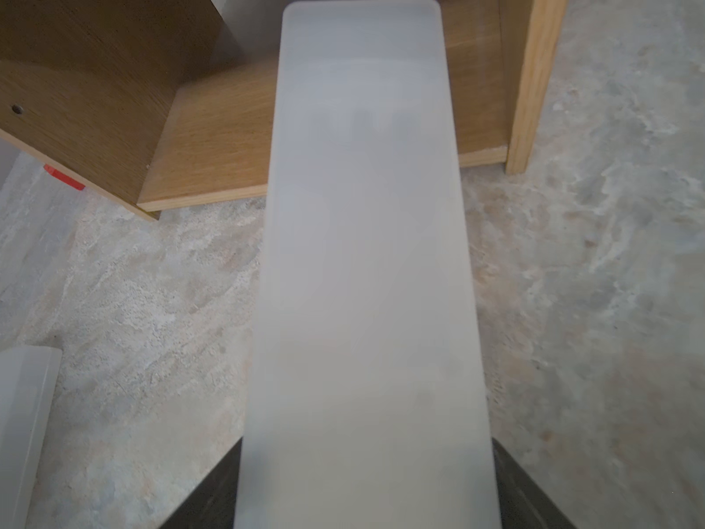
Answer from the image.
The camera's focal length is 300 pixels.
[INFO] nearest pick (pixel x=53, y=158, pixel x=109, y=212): Pixel x=53, y=158.
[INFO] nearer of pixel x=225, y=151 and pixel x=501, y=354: Pixel x=501, y=354.
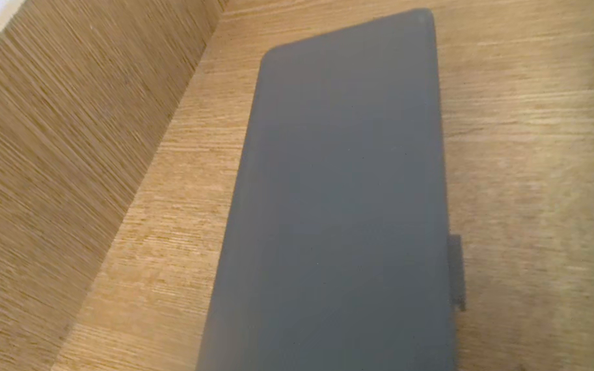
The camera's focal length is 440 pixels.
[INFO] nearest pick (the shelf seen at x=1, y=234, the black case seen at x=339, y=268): The black case.
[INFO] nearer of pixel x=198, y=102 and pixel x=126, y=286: Pixel x=126, y=286.
